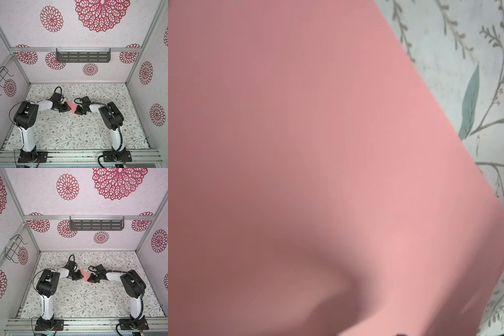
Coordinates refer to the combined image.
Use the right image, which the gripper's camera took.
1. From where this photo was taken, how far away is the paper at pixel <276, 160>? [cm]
6.9
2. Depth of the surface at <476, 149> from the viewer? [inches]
4.8
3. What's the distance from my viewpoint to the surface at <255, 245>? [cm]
7.0
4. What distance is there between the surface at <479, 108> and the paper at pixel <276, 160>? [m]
0.092
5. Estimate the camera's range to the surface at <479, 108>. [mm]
116
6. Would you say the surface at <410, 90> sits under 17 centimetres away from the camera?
yes
